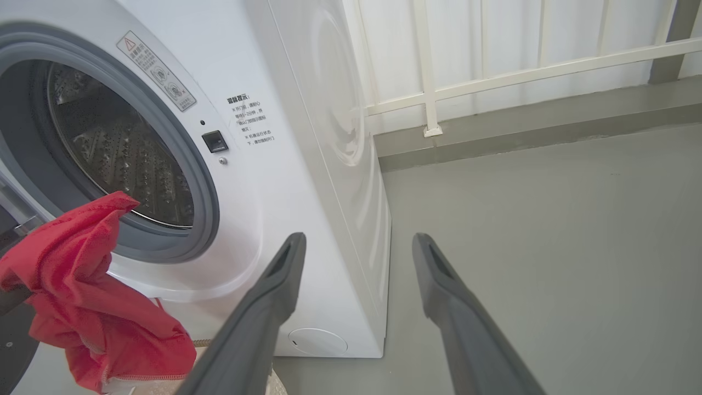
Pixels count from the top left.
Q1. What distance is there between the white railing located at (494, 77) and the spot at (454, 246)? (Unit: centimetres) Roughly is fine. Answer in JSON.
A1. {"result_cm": 59}

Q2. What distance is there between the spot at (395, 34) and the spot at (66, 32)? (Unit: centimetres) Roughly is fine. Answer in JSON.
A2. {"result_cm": 81}

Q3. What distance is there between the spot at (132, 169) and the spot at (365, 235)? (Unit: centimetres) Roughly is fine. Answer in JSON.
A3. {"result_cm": 49}

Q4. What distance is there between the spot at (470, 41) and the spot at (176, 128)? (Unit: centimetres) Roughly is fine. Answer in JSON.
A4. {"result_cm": 90}

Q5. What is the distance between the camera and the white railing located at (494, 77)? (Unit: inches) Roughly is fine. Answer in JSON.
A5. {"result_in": 34}

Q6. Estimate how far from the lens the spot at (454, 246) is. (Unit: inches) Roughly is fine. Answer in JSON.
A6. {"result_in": 25}

